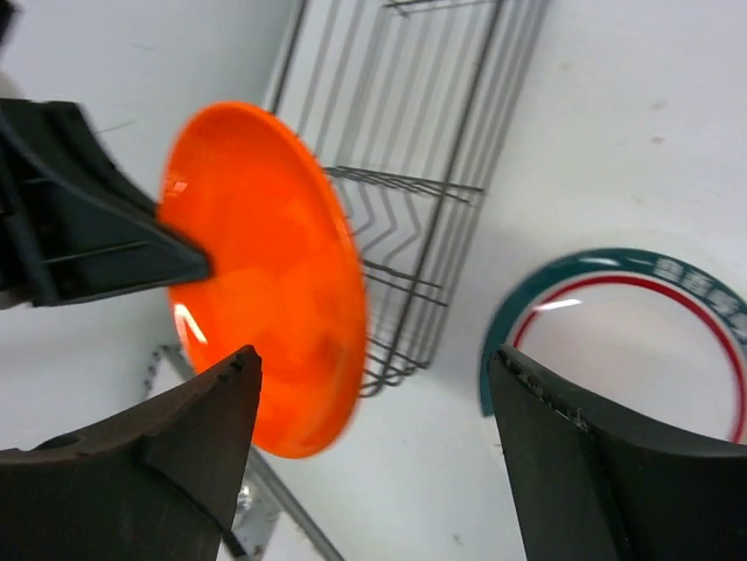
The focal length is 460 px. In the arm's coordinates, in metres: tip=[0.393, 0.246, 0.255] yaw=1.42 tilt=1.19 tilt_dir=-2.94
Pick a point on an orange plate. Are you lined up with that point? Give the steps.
Orange plate: at (248, 192)
Going straight down, the gripper lands at: (368, 352)
Offset right in the picture: about -0.059 m
Offset up in the picture: about 0.069 m
Picture right, in the arm's axes = (cos(yaw), sin(yaw)) = (cos(1.42), sin(1.42)) = (0.150, 0.989)
Picture up, in the arm's axes = (-sin(yaw), cos(yaw)) = (-0.989, 0.150)
Move = offset right * picture right + offset up * picture up = -0.059 * (0.150, 0.989) + 0.069 * (-0.989, 0.150) = (-0.077, -0.048) m
Goal = tip + move = (0.393, 0.246) + (-0.077, -0.048) = (0.316, 0.198) m
Length of the move = sqrt((-0.077)^2 + (-0.048)^2) = 0.091 m
Lined up (within 0.02 m)? 0.091 >= 0.02, so no
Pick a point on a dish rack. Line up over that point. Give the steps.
Dish rack: at (398, 90)
Going straight down, the gripper lands at: (368, 352)
Offset right in the picture: about -0.166 m (measured parallel to the ground, though from here the point appears right of the landing spot)
Offset up in the picture: about 0.292 m
Picture right, in the arm's axes = (cos(yaw), sin(yaw)) = (cos(1.42), sin(1.42)) = (0.150, 0.989)
Picture up, in the arm's axes = (-sin(yaw), cos(yaw)) = (-0.989, 0.150)
Move = offset right * picture right + offset up * picture up = -0.166 * (0.150, 0.989) + 0.292 * (-0.989, 0.150) = (-0.314, -0.120) m
Goal = tip + move = (0.393, 0.246) + (-0.314, -0.120) = (0.079, 0.126) m
Length of the move = sqrt((-0.314)^2 + (-0.120)^2) = 0.336 m
Lined up already (within 0.02 m)? 0.336 >= 0.02, so no
